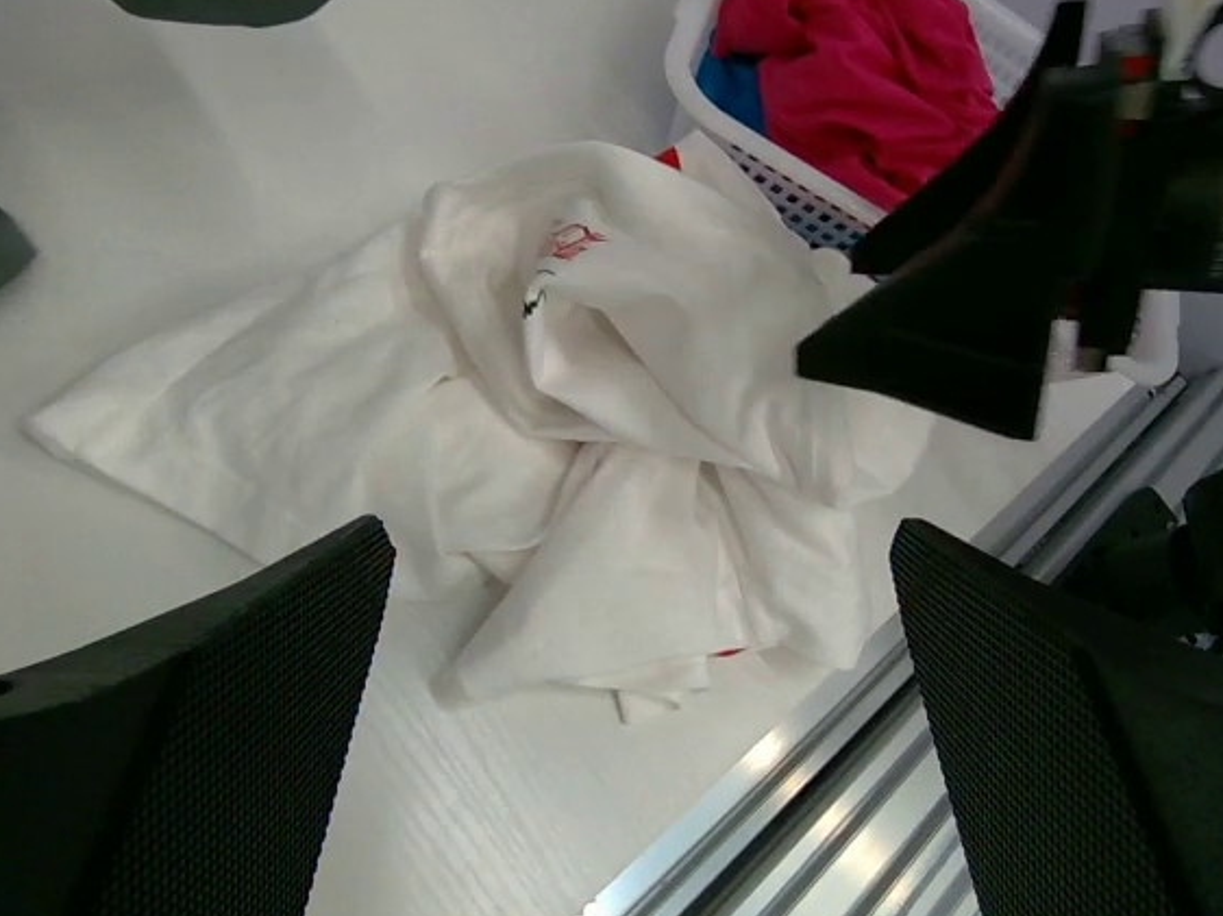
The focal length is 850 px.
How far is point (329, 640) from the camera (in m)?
0.12
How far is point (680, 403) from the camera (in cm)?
35.0
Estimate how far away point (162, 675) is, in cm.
8.0
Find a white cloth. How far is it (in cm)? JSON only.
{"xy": [545, 379], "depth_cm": 35.1}
